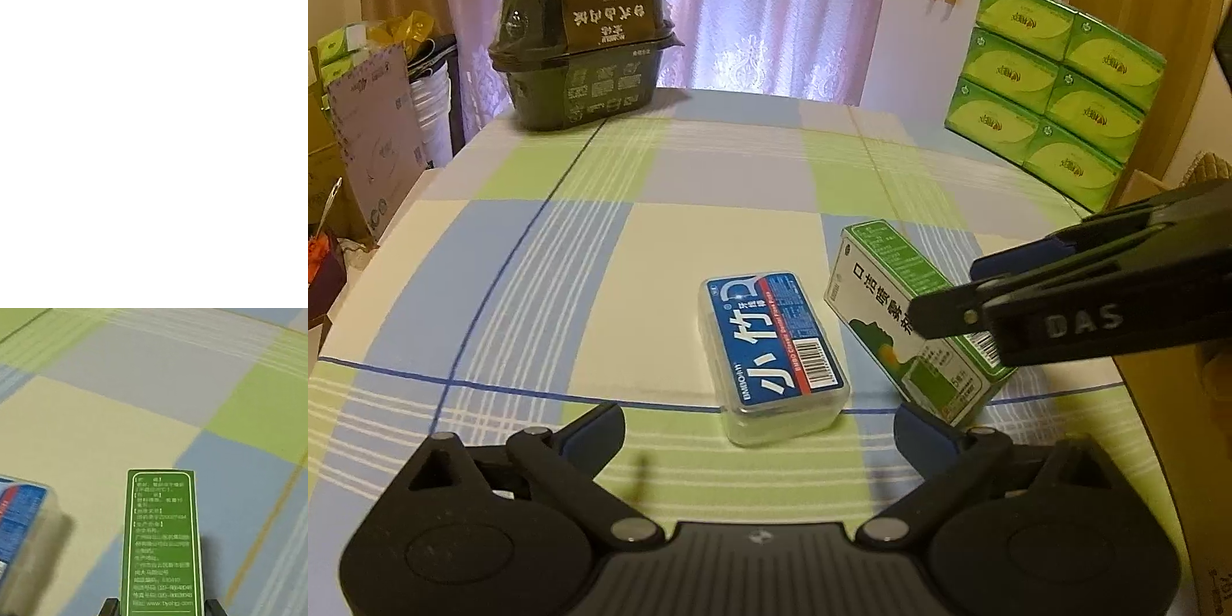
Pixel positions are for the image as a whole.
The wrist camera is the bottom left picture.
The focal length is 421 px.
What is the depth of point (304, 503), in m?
0.245
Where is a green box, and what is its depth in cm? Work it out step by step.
Position in the image: (163, 570)
Edges: (119, 598), (204, 595)
Span in the image = √((204 - 119)² + (598 - 595)²) = 85 px
Actual span ≈ 2.6 cm
Distance = focal length × actual span / span in the image = 421 × 2.6 / 85 = 12.9 cm
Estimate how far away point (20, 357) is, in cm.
33.5
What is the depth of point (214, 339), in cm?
34.9
